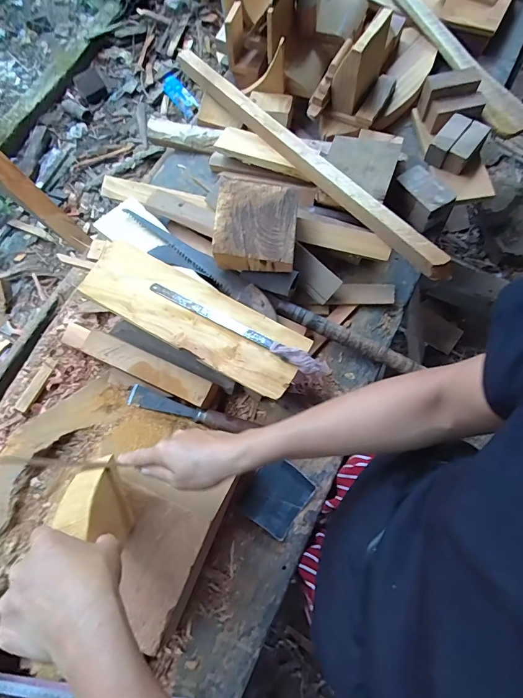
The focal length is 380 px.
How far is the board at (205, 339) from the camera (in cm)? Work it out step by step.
Endpoints: (94, 263), (296, 375)
True size ≈ 39.4 cm
Apparent size = √((296 - 94)² + (375 - 263)²) = 231 px
Distance from the camera = focal length · true size / apparent size = 380 · 39.4 / 231 = 64.8 cm
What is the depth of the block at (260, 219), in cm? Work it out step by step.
Endpoints: (254, 182), (254, 271)
True size ≈ 16.4 cm
Apparent size = 271 - 182 = 89 px
Distance from the camera = focal length · true size / apparent size = 380 · 16.4 / 89 = 70.0 cm
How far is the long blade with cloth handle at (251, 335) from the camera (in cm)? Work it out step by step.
Endpoints: (155, 282), (327, 374)
True size ≈ 32.9 cm
Apparent size = √((327 - 155)² + (374 - 282)²) = 195 px
Distance from the camera = focal length · true size / apparent size = 380 · 32.9 / 195 = 64.1 cm
